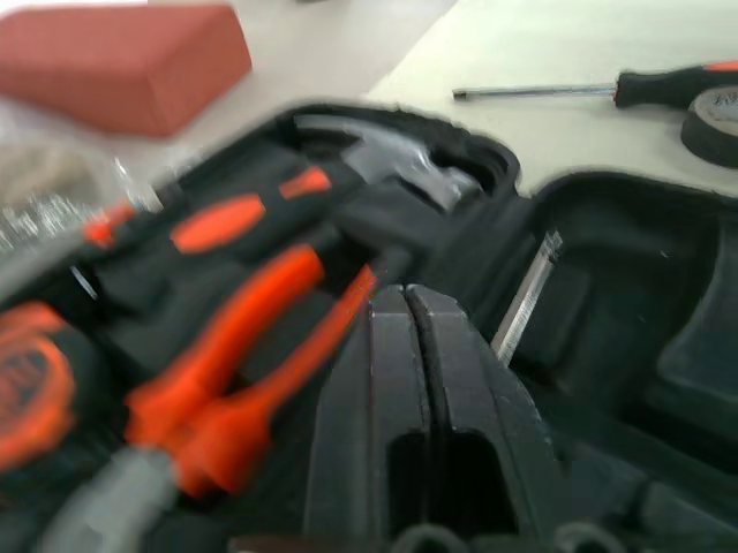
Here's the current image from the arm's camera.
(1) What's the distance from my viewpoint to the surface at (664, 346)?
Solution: about 137 mm
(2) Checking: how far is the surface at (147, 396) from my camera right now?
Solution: about 140 mm
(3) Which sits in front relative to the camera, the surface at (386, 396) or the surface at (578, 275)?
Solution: the surface at (386, 396)
